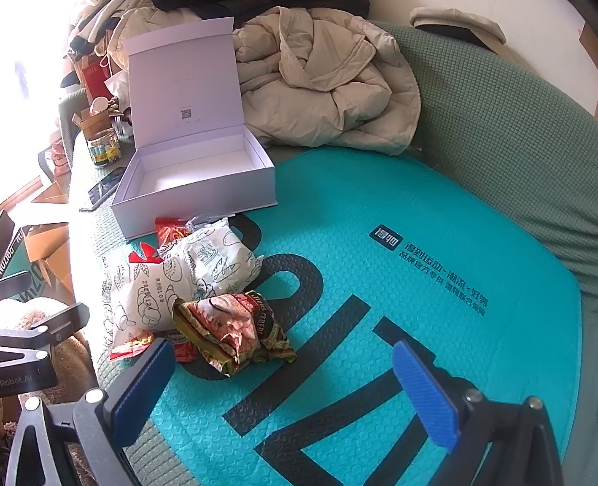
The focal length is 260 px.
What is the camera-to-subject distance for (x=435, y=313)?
0.25m

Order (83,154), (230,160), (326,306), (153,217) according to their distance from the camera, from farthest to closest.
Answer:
1. (83,154)
2. (230,160)
3. (153,217)
4. (326,306)

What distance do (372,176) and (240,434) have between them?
0.44 m

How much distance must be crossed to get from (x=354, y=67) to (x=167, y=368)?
62.0cm

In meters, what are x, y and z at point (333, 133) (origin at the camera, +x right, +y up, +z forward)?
(0.072, 0.221, 0.490)

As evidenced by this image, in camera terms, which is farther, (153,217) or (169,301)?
(153,217)

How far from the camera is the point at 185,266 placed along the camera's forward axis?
232 millimetres

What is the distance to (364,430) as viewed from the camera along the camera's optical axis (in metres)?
0.17

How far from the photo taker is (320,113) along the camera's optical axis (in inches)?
18.67

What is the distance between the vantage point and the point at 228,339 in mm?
177

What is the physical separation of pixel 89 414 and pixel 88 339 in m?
0.24

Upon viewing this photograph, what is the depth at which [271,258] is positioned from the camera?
295mm

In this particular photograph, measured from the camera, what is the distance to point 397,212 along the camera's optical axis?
1.243 feet

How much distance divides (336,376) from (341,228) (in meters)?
0.19

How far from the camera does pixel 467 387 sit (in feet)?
0.21

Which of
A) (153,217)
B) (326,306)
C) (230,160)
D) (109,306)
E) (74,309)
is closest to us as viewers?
(74,309)

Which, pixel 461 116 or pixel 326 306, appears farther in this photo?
pixel 461 116

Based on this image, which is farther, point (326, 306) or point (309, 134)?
point (309, 134)

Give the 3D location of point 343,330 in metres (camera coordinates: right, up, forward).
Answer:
(0.043, -0.082, 0.235)

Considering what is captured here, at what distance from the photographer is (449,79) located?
403mm

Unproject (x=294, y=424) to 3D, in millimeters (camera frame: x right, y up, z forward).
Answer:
(-2, -143, 169)

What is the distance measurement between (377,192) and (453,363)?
11.43 inches

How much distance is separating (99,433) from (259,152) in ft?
1.31
